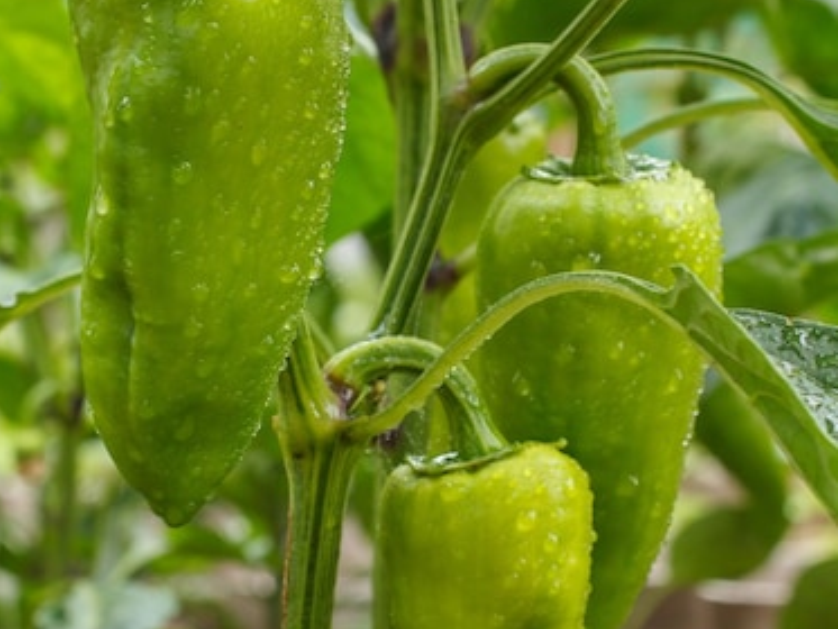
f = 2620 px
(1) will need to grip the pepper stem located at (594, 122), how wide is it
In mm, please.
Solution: 8 mm
